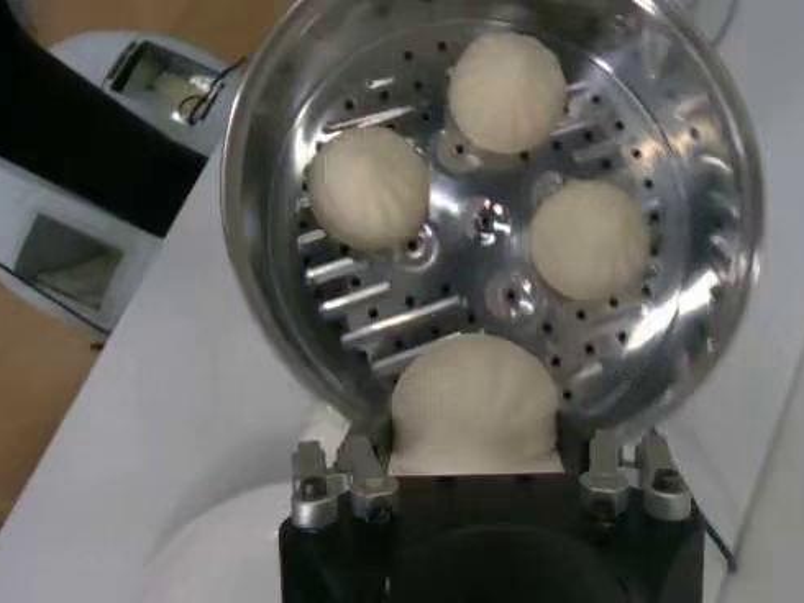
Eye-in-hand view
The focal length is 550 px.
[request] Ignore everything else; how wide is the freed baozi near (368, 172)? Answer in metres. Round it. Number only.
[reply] 0.07
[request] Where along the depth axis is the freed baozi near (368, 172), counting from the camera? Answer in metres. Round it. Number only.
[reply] 0.30
